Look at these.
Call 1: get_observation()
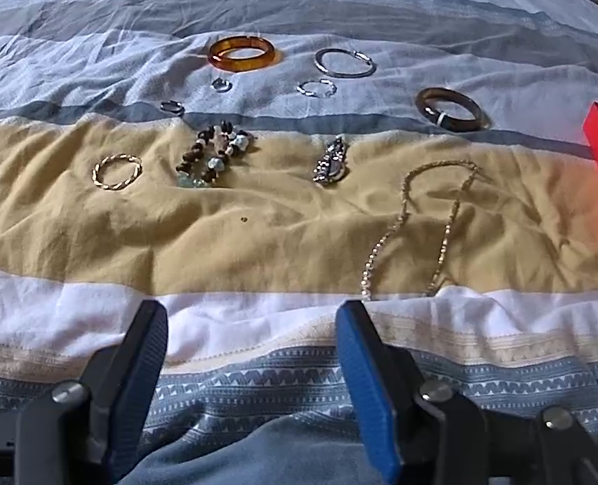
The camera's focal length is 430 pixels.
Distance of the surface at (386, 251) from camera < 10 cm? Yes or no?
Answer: no
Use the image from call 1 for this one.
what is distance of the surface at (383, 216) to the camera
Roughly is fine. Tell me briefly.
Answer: 28 cm, roughly.
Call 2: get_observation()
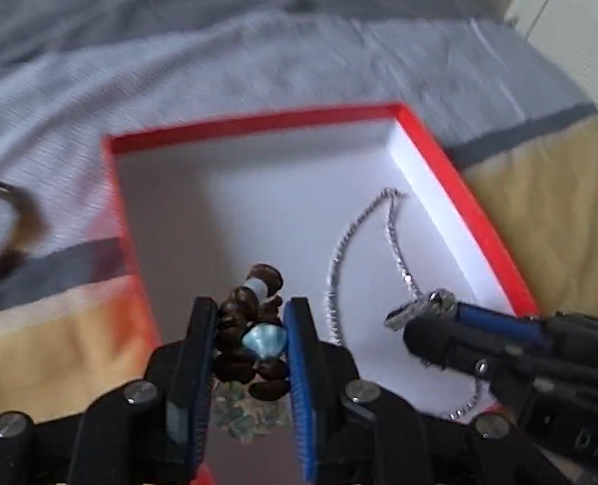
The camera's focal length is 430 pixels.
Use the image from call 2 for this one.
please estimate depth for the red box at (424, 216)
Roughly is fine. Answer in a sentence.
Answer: The camera is 29 cm from the red box at (424, 216).
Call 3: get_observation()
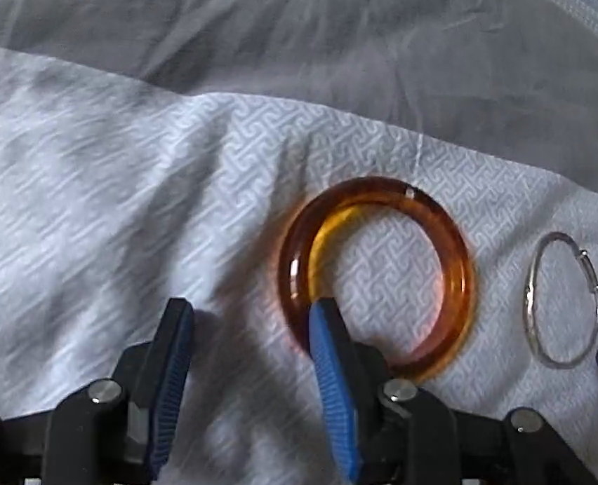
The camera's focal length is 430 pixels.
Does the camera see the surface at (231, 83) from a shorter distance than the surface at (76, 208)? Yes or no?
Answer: no
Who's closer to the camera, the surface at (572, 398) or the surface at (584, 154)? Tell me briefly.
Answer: The surface at (572, 398), by the look of it.
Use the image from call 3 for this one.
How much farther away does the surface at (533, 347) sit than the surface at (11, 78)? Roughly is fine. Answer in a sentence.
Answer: The surface at (533, 347) sits 6 cm further back.
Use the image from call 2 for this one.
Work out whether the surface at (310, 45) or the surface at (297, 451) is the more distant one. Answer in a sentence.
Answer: The more distant is the surface at (310, 45).
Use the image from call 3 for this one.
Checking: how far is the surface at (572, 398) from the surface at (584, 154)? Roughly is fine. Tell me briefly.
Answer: Roughly 14 cm.
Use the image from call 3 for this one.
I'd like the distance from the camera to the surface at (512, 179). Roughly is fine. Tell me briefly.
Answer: Somewhere near 19 cm.
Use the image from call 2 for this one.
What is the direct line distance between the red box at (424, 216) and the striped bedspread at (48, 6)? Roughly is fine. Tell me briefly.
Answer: Around 37 cm.
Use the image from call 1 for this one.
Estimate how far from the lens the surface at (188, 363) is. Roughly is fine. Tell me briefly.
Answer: About 23 cm.
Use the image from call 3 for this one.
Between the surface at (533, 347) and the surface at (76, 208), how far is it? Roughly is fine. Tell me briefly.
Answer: Around 20 cm.
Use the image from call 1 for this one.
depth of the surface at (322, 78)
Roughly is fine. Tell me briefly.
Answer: Somewhere near 43 cm.
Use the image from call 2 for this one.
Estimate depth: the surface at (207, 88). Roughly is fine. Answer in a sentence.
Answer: It's 29 cm away.
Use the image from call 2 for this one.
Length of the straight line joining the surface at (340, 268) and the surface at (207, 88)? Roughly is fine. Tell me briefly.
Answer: About 16 cm apart.
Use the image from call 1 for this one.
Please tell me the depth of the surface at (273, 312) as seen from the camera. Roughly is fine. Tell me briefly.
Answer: Maybe 25 cm.
